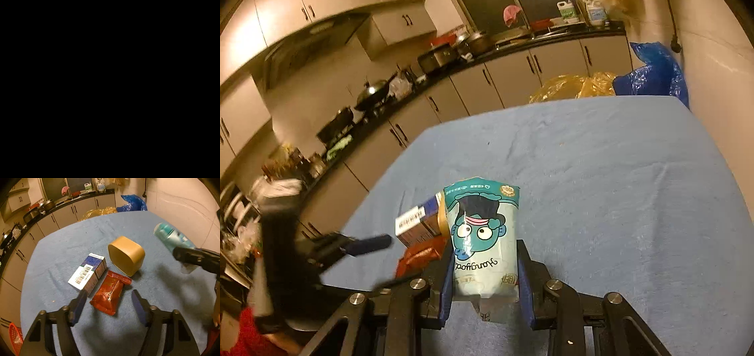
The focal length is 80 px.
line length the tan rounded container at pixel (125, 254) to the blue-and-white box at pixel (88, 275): 69 mm.
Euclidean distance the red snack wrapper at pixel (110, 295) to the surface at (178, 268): 185 mm.
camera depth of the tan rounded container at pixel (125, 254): 122 mm.
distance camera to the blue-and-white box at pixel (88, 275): 138 mm.
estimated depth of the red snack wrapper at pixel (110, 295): 121 mm.
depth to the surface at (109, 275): 147 mm.
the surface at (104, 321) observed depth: 124 mm.
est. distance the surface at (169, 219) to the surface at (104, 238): 510 mm.
